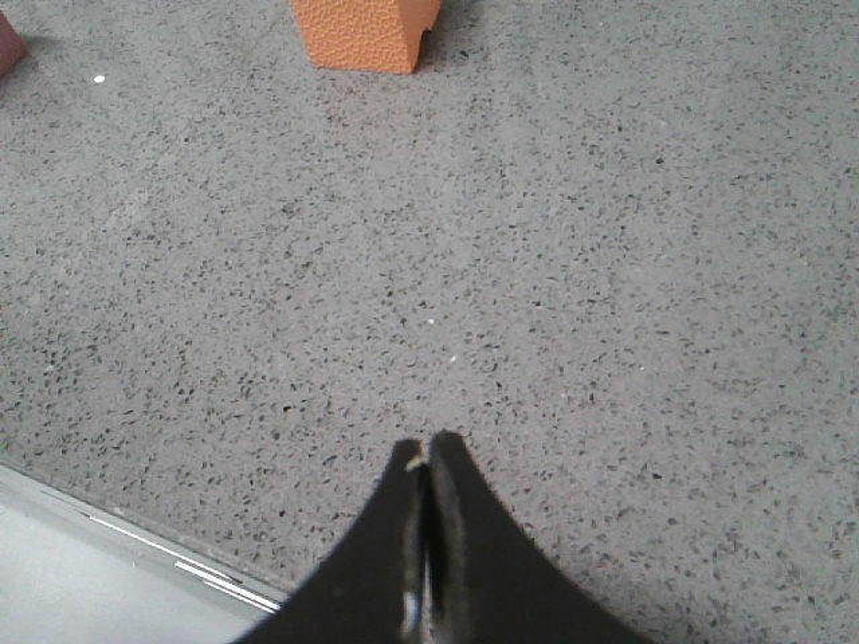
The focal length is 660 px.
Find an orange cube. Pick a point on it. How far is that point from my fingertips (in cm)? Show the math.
Where the fingertips would meet: at (442, 487), depth ~ 11.7 cm
Orange cube: at (346, 34), depth ~ 34.5 cm
Forward = object depth - fingertip depth = 34.5 - 11.7 = 22.8 cm
Right of the fingertips ~ -4.4 cm
Down from the fingertips ~ -17.3 cm
Total distance = sqrt(forward**2 + right**2 + down**2) = sqrt(22.8**2 + (-4.4)**2 + (-17.3)**2) = 29.0 cm
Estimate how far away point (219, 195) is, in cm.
31.9
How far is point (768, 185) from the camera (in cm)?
27.8
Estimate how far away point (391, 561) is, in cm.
7.6
